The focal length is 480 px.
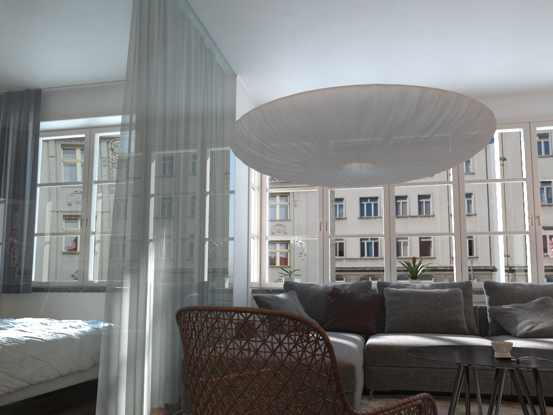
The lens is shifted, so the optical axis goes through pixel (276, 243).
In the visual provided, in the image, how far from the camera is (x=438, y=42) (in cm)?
387

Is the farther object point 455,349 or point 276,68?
point 276,68

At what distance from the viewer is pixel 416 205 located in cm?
5802

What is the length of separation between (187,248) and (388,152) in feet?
5.04

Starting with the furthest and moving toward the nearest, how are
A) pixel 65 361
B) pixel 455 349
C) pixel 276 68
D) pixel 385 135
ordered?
pixel 276 68, pixel 455 349, pixel 385 135, pixel 65 361

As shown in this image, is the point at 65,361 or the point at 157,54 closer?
the point at 65,361

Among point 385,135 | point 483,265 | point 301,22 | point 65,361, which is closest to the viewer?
point 65,361

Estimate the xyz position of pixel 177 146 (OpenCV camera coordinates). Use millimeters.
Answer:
(-647, -631, 3120)

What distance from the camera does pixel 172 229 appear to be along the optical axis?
302 centimetres

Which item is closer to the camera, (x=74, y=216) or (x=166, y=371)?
(x=74, y=216)

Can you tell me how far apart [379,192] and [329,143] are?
196 feet

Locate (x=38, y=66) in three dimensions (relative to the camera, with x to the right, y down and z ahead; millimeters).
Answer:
(-923, -685, 1852)

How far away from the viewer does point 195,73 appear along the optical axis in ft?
11.3

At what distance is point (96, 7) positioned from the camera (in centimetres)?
225

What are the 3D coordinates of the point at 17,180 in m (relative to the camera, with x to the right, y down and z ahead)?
(-0.94, -0.23, 1.73)

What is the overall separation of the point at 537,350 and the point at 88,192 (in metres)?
2.35

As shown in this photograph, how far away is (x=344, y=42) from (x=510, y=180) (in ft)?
7.28

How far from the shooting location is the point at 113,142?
2364 millimetres

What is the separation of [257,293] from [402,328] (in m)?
1.54

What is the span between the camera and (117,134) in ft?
7.89

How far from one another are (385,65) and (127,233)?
2.93 meters

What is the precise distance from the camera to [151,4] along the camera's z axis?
9.18ft

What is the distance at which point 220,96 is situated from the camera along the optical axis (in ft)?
13.1
